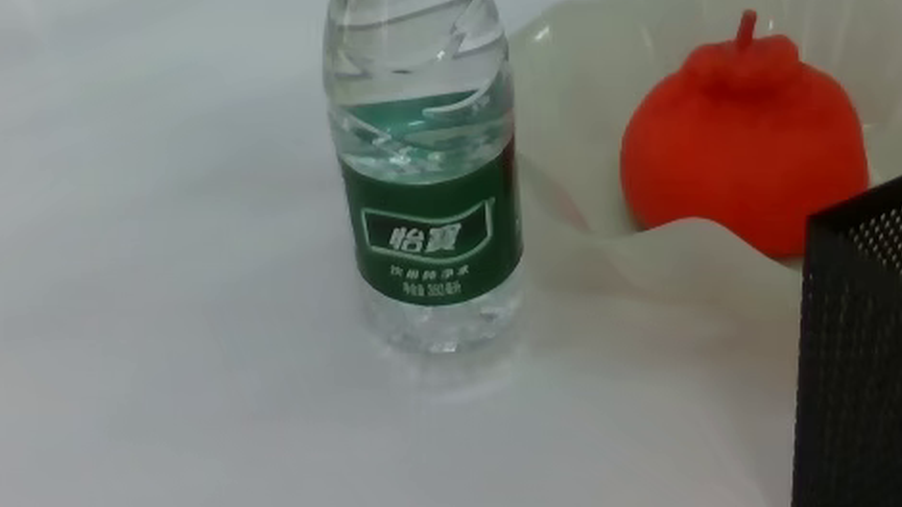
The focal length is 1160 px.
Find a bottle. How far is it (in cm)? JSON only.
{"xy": [432, 177], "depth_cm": 38.0}
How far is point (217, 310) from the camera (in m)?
0.47
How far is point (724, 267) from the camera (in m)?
0.37
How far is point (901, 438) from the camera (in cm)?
26.6
